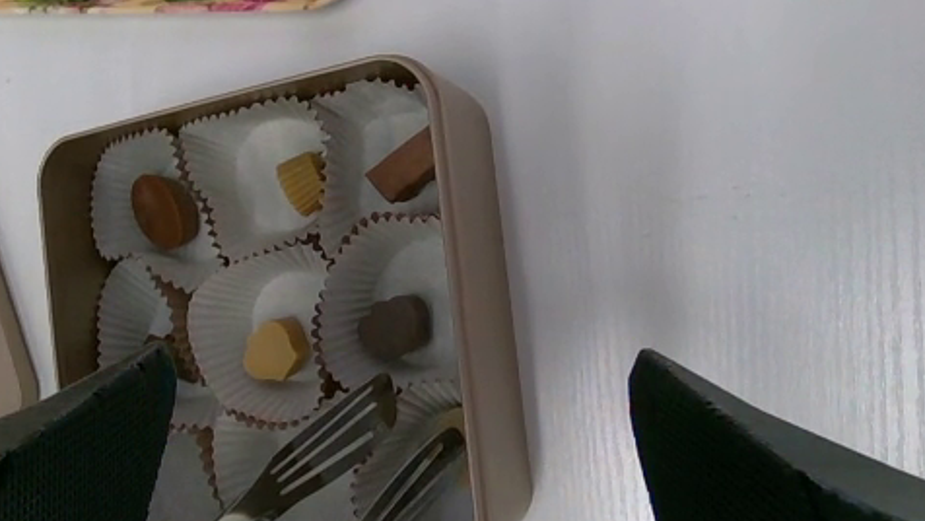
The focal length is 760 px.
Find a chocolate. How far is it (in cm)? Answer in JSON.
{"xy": [395, 327], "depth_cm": 30.1}
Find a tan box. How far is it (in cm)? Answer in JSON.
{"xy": [459, 123], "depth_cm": 27.2}
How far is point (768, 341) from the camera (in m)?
0.27
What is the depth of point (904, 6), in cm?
24.8
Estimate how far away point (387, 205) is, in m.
0.31
